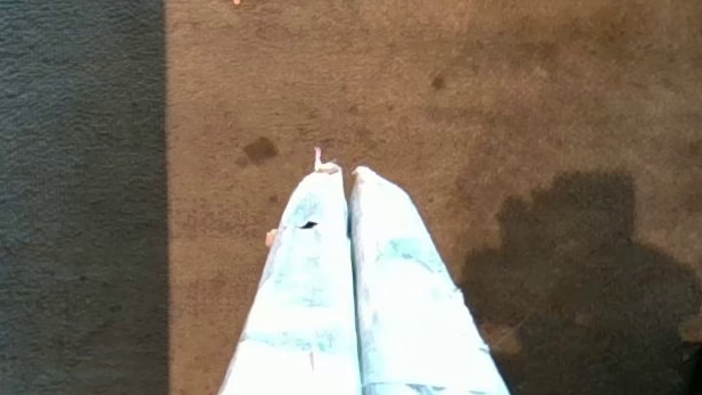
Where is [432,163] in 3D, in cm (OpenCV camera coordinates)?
(5.9, -2.5, 56.4)

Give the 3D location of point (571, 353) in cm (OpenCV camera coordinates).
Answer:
(17.1, 12.3, 59.3)

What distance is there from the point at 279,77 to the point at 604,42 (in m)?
0.24

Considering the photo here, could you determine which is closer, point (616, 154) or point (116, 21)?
point (116, 21)

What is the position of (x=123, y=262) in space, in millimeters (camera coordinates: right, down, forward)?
(-178, 51, 559)

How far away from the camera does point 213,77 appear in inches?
21.45

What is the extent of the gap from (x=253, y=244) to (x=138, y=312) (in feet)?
0.35

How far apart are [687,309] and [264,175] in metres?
0.34

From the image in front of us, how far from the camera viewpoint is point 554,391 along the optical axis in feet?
1.96

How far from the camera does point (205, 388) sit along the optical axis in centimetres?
57.7

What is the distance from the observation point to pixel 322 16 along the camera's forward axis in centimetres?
54.4

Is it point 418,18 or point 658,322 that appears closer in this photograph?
point 418,18

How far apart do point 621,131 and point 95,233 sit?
404 millimetres

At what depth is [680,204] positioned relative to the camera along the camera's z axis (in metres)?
0.58

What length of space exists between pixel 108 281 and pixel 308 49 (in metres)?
0.23

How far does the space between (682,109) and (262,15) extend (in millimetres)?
316

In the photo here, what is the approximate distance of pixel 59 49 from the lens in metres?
0.53

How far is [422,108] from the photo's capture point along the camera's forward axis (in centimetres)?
55.9

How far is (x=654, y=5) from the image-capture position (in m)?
0.56

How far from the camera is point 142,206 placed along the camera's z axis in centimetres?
55.4

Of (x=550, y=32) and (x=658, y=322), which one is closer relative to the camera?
(x=550, y=32)
